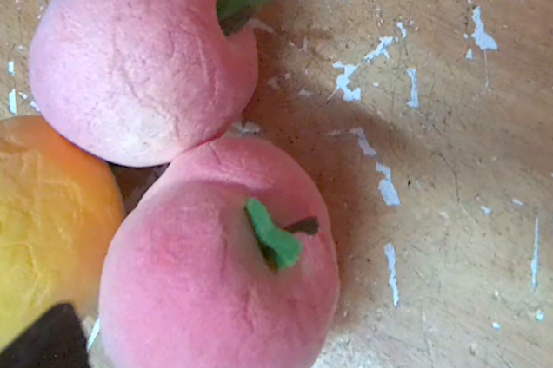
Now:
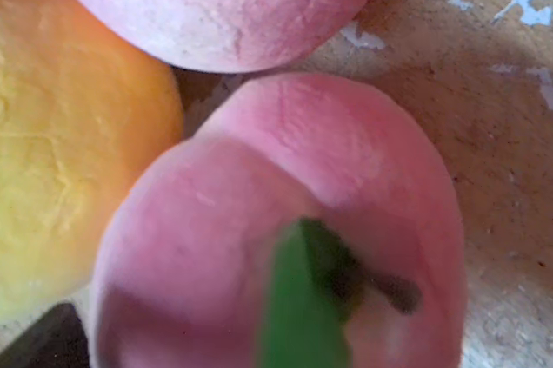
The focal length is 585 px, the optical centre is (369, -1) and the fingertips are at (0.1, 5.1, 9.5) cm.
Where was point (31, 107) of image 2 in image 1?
[16, 225]
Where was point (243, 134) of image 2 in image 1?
[194, 175]
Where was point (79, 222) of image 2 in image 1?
[47, 298]
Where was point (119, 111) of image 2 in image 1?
[75, 223]
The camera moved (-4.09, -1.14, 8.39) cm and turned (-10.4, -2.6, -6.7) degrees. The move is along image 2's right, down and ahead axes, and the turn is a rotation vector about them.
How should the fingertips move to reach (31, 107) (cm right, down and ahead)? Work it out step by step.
In image 1: (16, 225)
Lens distortion: small, but non-square pixels can throw off triangulation
Depth ≈ 11.6 cm
Right of the camera = (x - centre x) × depth / focal length = (31 - 369) × 11.6 / 585 = -6.7 cm
Down from the camera = (y - centre y) × depth / focal length = (107 - (-1)) × 11.6 / 585 = 2.1 cm
Offset = (right, down, depth) - fingertips = (-6.7, 2.1, 11.6) - (0.1, 5.1, 9.5) = (-6.8, -3.0, 2.1) cm
If I closed now, would that point be between the fingertips? no
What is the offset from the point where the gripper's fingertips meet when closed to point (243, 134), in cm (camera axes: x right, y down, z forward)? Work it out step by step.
In image 1: (194, 175)
Lens distortion: small, but non-square pixels can throw off triangulation
Depth ≈ 10.2 cm
Right of the camera ≈ -2.2 cm
Down from the camera ≈ 2.2 cm
Offset = (right, down, depth) - fingertips = (-2.2, 2.2, 10.2) - (0.1, 5.1, 9.5) = (-2.3, -2.9, 0.7) cm
If I closed now, would that point be between the fingertips? no
